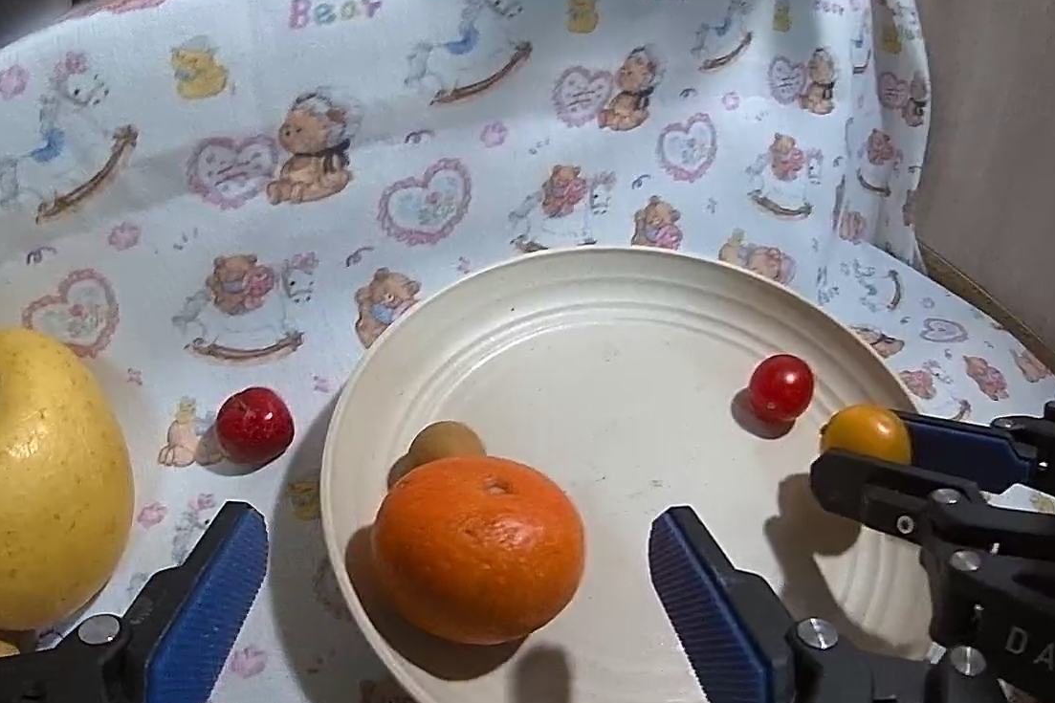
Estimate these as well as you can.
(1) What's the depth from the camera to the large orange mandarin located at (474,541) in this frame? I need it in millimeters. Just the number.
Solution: 117
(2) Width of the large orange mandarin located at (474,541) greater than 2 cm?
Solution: yes
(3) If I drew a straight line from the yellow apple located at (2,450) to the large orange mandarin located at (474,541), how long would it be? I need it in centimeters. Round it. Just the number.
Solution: 12
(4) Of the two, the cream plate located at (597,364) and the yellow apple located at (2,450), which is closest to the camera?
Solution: yellow apple
